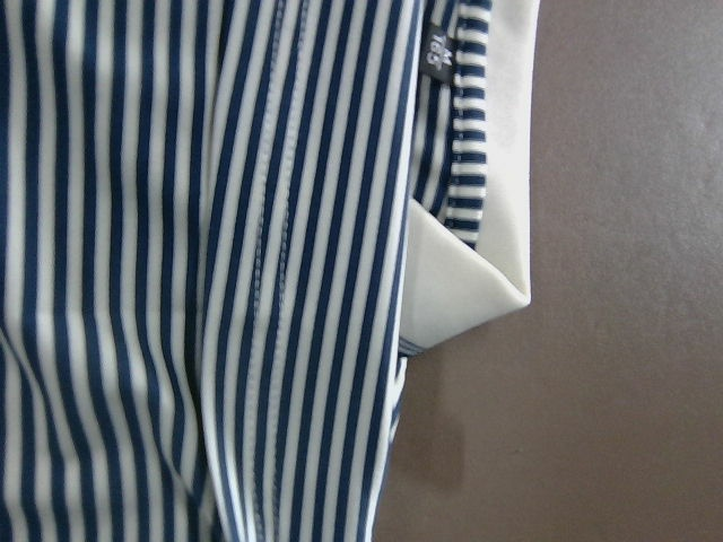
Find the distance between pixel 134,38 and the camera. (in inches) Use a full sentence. Pixel 134,38 lies at roughly 5.0 inches from the camera.
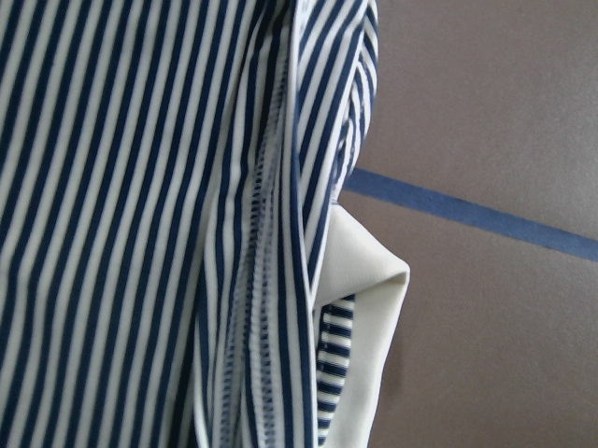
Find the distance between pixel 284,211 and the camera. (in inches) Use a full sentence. Pixel 284,211 lies at roughly 5.5 inches from the camera.
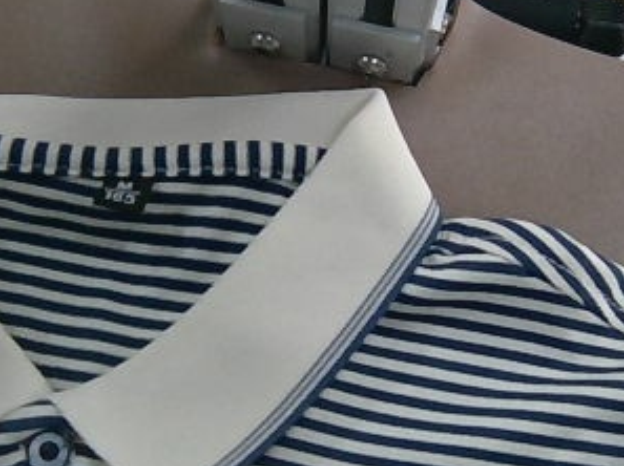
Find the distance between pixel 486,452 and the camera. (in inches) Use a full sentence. Pixel 486,452 lies at roughly 9.9 inches from the camera.
